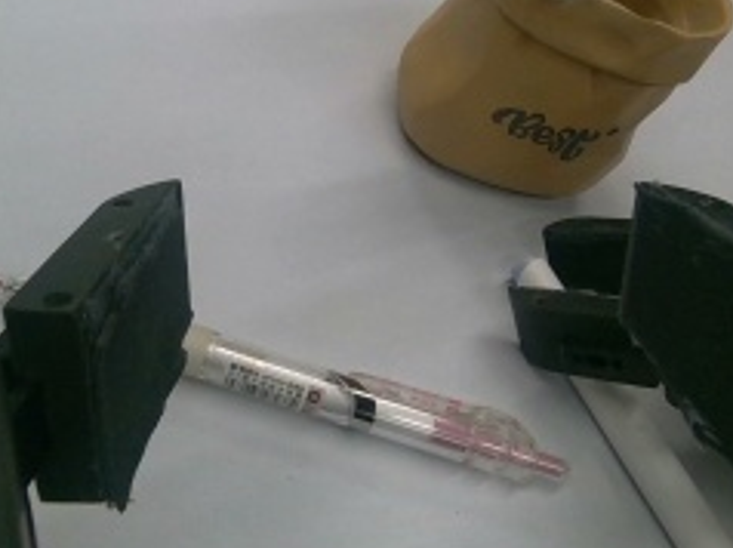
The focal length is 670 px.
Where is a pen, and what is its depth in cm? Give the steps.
Position in the image: (435, 423)
Edges: (367, 431), (383, 381)
Apparent span = √((383 - 367)² + (431 - 381)²) = 52 px
Real span ≈ 1.3 cm
Distance = focal length · real span / apparent span = 670 · 1.3 / 52 = 16.8 cm
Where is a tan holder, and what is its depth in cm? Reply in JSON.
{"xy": [537, 75], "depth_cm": 19.7}
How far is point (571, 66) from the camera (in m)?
0.192
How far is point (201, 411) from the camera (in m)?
0.158
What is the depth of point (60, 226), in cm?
17.6
